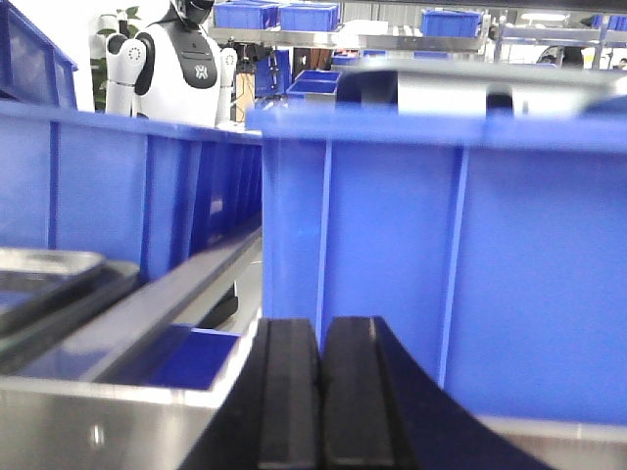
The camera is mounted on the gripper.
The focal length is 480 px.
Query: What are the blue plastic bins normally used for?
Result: Holding and sorting items
Query: Would you say the spot at pixel (351, 209) sits under 40 centimetres away from the camera?
Result: Yes
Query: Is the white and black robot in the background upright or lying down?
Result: The robot is upright.
Query: Quick one: the spot at pixel (203, 243) or the blue bin at (450, 254), which is farther out from the camera?
Result: The spot at pixel (203, 243)
Query: What is the Euclidean distance between the blue bin at (450, 254) and the spot at pixel (356, 404)? (Unit: centimetres) Round it. Say it as you would aloud.
Result: Seventeen centimetres
Query: distance from camera to the spot at pixel (474, 431)? (Unit: centimetres) Round it. Say it as you would aloud.
Result: Seven centimetres
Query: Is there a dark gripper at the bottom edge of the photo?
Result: Yes, a dark gripper is at the bottom edge.
